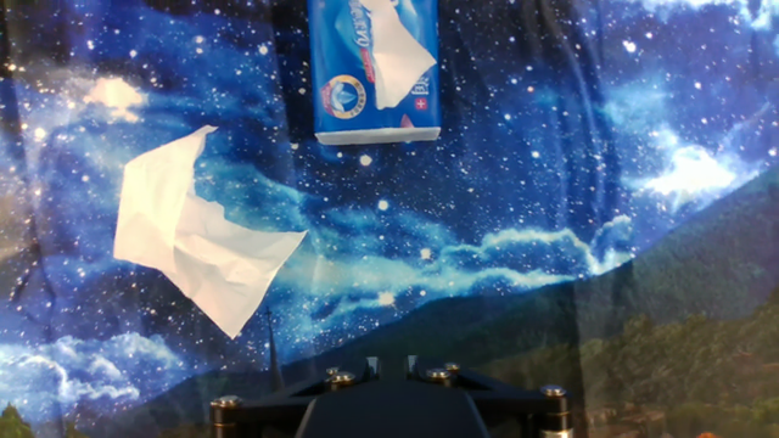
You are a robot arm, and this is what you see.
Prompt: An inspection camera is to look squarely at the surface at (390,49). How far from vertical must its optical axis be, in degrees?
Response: 13 degrees

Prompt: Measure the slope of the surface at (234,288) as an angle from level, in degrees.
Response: 52 degrees

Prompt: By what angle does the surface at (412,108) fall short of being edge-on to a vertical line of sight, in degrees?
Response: 76 degrees

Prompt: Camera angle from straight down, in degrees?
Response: 2 degrees

